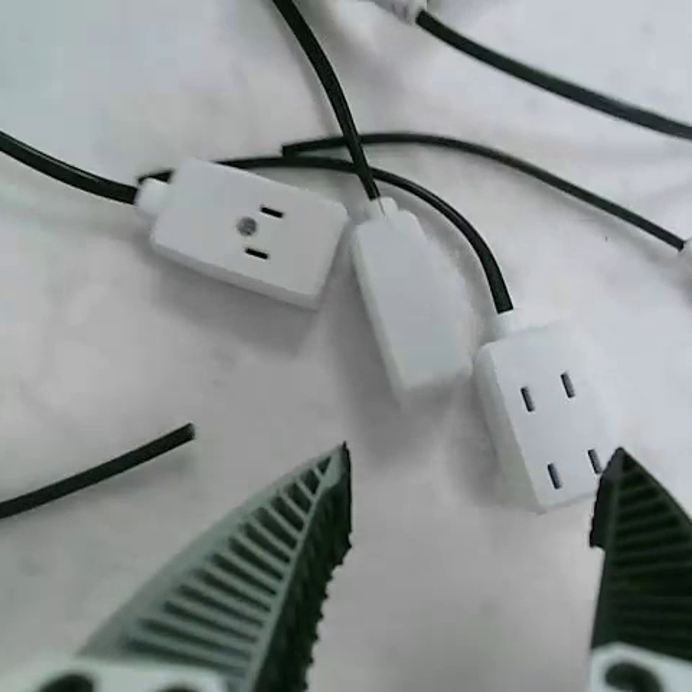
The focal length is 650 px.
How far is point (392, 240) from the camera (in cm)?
16.8
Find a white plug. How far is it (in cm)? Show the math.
Position in the image: (401, 277)
Edge pixels: (377, 201), (437, 392)
Size in the image = sqrt((437 - 377)^2 + (392 - 201)^2) = 200 px
Real size: about 5.2 cm
Depth = focal length * real size / size in the image = 650 * 5.2 / 200 = 16.9 cm
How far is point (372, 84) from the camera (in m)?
0.18
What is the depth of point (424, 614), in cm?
18.0
